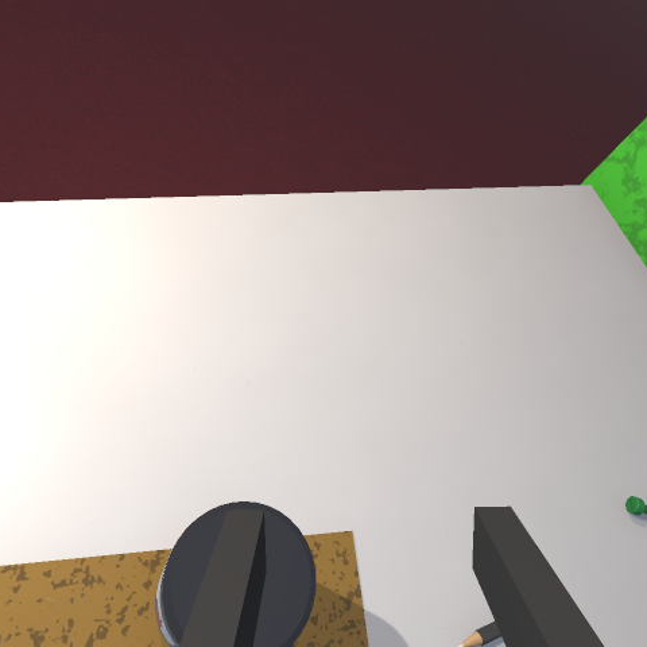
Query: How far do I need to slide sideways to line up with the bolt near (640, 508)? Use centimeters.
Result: right by 26.5 cm
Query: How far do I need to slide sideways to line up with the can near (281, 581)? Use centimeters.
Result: left by 3.4 cm
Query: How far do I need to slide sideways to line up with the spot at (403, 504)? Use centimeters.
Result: right by 4.9 cm
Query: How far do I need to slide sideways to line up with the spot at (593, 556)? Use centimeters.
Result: right by 21.2 cm
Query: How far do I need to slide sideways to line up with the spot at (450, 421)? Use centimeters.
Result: right by 9.8 cm
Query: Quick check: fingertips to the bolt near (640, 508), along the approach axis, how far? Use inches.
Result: ~11.7 in
